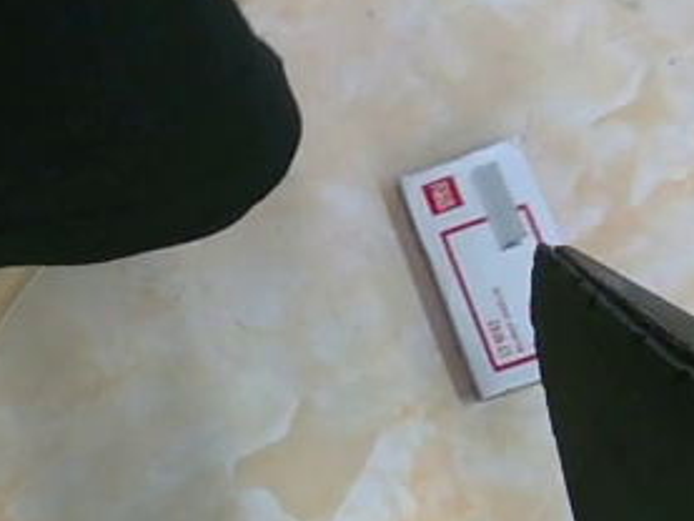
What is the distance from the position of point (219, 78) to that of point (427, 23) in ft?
0.585

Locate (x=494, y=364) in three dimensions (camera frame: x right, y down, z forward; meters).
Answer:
(0.040, 0.028, 0.281)

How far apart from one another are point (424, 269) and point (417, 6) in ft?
0.291

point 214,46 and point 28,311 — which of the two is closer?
point 214,46

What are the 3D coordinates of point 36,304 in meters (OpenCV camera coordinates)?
(-0.097, 0.014, 0.301)

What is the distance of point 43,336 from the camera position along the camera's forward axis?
29.8 centimetres

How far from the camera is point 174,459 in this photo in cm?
28.8

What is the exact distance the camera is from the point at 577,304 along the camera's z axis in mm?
133

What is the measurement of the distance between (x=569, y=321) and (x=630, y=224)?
0.176 metres

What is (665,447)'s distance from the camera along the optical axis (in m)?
0.107

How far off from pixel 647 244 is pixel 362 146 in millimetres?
89

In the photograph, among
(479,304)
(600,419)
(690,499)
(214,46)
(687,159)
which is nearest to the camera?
(690,499)

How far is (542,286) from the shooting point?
5.84 inches

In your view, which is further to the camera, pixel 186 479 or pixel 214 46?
pixel 186 479

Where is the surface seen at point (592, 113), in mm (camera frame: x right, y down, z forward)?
(76, -46, 310)

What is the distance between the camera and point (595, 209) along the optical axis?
0.993 feet

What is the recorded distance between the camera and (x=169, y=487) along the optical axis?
28.7cm

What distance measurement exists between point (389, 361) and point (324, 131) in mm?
75

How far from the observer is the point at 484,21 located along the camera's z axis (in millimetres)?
319

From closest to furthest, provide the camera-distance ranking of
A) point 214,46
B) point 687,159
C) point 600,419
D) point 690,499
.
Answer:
point 690,499, point 600,419, point 214,46, point 687,159

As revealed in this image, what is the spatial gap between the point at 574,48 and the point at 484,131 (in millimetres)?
41

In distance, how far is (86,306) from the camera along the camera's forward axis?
30.0 centimetres

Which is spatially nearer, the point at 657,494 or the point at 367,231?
the point at 657,494
